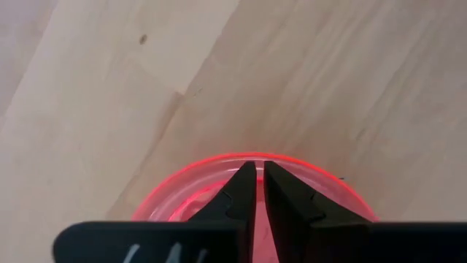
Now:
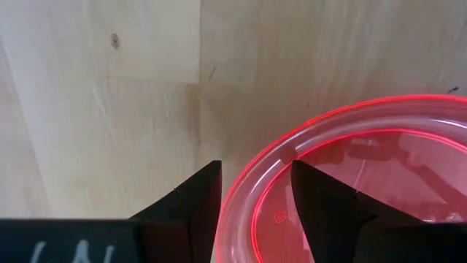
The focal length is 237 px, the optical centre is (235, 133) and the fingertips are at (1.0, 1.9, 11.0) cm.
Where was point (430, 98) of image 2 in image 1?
[326, 175]
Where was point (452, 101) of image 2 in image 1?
[338, 183]
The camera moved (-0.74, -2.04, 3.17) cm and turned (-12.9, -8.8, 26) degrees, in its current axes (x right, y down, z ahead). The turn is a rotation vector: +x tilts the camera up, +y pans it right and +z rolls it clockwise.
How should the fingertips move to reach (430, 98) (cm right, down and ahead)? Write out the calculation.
Same point in image 1: (326, 175)
Lens distortion: small
Without the rotation = (326, 175) rotated by (12.9, 8.8, -26) degrees = (368, 68)
Disparity in x = 368 - 430 = -62 px
Pixels from centre = 368 - 235 = 133 px
Depth = (focal length · move right - pixels from centre · move ahead) / disparity = (237 · (-0.74) - 133 · 3.17) / (-62) = (-175.38 - 421.61) / (-62) = -596.99 / (-62) = 9.6 cm
Right of the camera ≈ 8.1 cm
Down from the camera ≈ -1.4 cm
From the fingertips = (right, down, depth) - fingertips = (8.1, -1.4, 9.6) - (1.0, 1.9, 11.0) = (7.1, -3.3, -1.4) cm
Between the fingers? no
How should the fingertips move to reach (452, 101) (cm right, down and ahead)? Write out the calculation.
Same point in image 1: (338, 183)
Lens distortion: small
Without the rotation = (338, 183) rotated by (12.9, 8.8, -26) degrees = (384, 70)
Disparity in x = 384 - 452 = -68 px
Pixels from centre = 384 - 235 = 149 px
Depth = (focal length · move right - pixels from centre · move ahead) / disparity = (237 · (-0.74) - 149 · 3.17) / (-68) = (-175.38 - 472.33) / (-68) = -647.71 / (-68) = 9.5 cm
Right of the camera = (x - centre x) · depth / focal length = (452 - 235) · 9.5 / 237 = 8.7 cm
Down from the camera = (y - centre y) · depth / focal length = (101 - 133) · 9.5 / 237 = -1.3 cm
From the fingertips = (right, down, depth) - fingertips = (8.7, -1.3, 9.5) - (1.0, 1.9, 11.0) = (7.7, -3.2, -1.5) cm
Between the fingers? no
